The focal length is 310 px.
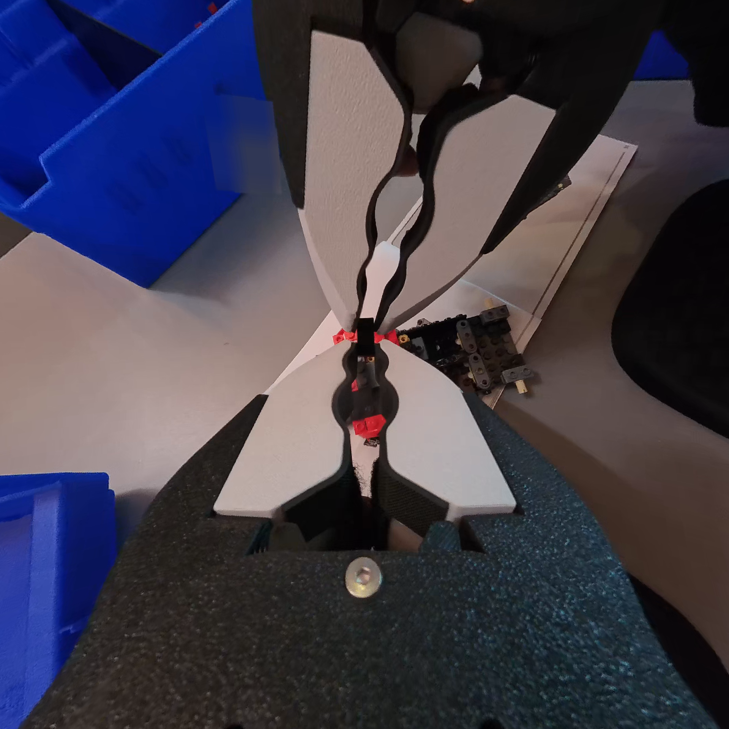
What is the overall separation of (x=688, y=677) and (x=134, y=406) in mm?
333

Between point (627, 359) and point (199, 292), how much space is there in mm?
305

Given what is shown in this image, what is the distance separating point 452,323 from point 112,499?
0.231m

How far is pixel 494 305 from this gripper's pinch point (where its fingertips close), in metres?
0.120

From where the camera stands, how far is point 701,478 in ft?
0.572

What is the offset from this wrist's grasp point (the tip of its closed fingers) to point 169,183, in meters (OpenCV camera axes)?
(-0.132, -0.115, 0.064)

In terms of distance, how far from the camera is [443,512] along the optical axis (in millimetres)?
64

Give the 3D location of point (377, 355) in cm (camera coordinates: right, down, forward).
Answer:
(0.5, -0.3, 11.9)

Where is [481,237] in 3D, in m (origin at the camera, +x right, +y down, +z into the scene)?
(0.039, -0.043, 0.103)

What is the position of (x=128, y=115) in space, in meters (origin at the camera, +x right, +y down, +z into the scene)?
(-0.128, -0.135, 0.166)

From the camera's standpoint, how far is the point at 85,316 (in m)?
0.242

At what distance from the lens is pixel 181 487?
69 millimetres

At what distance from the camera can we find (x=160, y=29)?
0.981 ft

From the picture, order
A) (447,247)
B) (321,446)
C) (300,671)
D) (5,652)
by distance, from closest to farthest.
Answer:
(300,671)
(321,446)
(447,247)
(5,652)

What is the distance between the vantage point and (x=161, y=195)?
20.9cm

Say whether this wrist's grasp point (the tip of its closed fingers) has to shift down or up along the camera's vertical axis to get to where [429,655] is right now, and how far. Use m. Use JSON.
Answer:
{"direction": "down", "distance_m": 0.048}

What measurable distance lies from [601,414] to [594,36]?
18.5 centimetres

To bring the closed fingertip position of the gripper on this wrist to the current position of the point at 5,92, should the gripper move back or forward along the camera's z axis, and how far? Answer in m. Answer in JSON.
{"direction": "forward", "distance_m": 0.106}

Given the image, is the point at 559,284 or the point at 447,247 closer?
the point at 447,247

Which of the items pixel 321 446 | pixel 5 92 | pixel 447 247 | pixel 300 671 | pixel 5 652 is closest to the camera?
pixel 300 671

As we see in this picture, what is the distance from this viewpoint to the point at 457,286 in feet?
0.728

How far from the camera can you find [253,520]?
62 millimetres

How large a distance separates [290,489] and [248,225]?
0.252 m

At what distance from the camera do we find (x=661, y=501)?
172 mm

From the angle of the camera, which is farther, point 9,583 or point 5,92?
point 5,92
